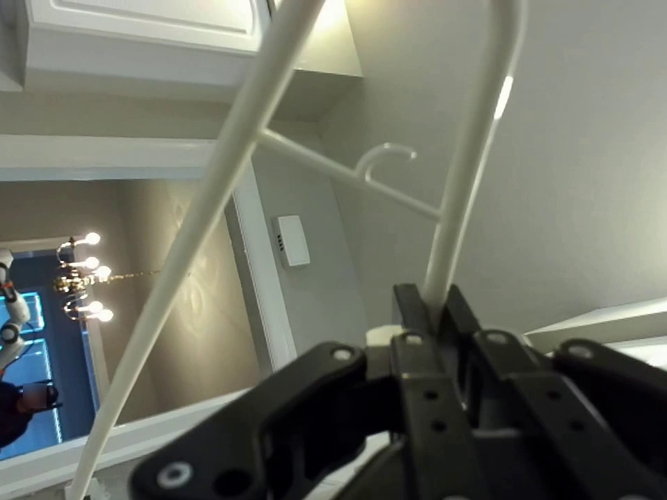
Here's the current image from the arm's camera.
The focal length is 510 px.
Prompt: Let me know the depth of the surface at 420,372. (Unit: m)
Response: 0.11 m

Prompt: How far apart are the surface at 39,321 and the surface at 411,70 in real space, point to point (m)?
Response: 3.39 m

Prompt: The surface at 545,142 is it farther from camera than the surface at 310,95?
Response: No

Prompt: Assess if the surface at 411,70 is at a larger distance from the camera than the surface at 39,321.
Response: No

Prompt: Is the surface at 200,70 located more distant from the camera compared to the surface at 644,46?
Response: Yes

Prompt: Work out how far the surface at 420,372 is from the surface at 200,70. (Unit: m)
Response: 1.90 m

